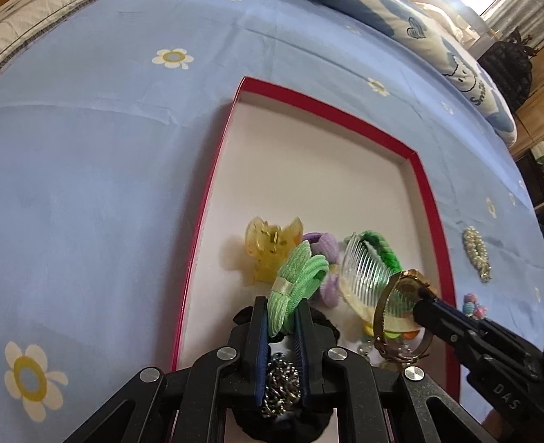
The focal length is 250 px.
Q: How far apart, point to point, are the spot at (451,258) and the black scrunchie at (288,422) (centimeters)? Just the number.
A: 25.4
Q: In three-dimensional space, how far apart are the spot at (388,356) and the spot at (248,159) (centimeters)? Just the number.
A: 17.2
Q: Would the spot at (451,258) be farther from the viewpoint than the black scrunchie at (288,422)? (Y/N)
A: Y
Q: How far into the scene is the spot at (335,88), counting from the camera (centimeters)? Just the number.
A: 29.6
